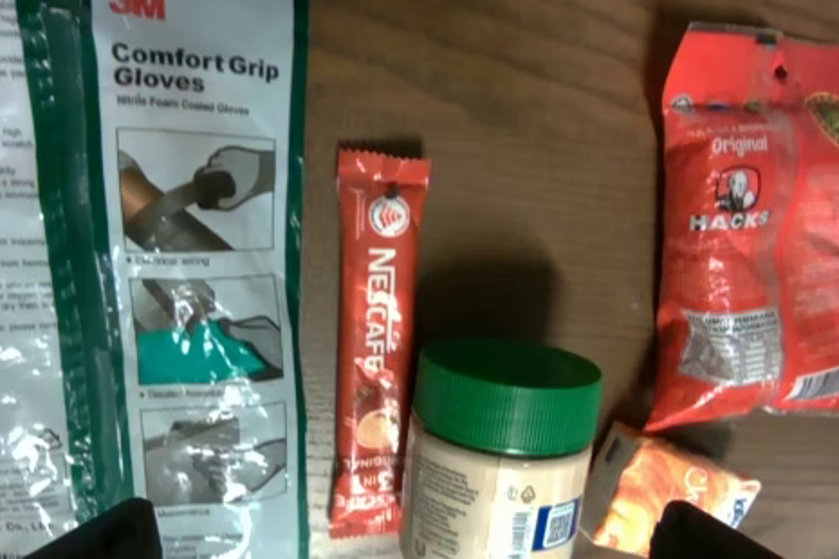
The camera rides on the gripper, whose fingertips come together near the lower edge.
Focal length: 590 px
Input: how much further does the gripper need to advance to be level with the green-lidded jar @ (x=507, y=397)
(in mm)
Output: 83 millimeters.
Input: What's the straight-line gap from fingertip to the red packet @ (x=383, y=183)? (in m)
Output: 0.143 meters.
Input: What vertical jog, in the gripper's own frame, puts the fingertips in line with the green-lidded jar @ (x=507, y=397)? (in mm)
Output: Down by 28 millimeters.
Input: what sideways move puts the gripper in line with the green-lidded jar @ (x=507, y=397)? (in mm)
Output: Right by 34 millimeters.
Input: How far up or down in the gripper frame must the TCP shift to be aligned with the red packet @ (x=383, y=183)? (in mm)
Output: Up by 25 millimeters.
